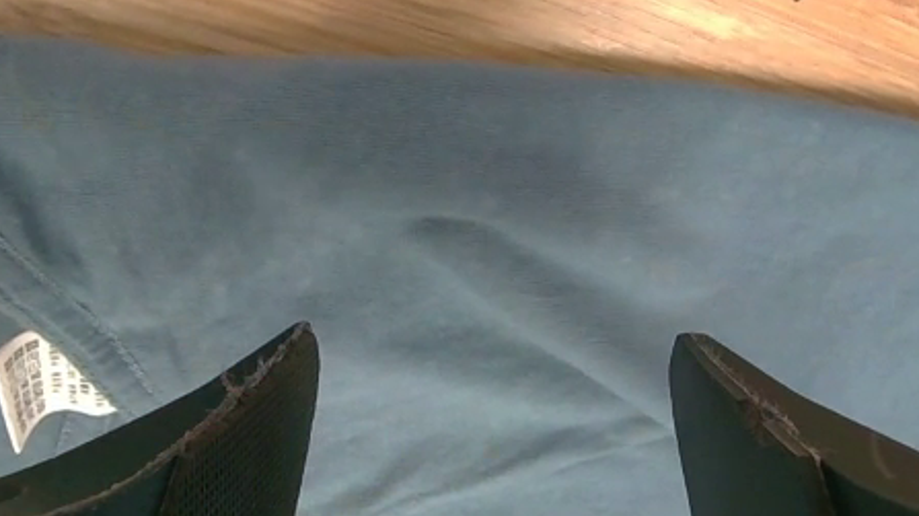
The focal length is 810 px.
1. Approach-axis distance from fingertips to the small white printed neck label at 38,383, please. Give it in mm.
12 millimeters
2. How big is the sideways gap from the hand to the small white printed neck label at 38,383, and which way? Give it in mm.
105 millimeters left
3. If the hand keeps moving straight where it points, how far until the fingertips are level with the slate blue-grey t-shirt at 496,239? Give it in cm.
3.9 centimeters
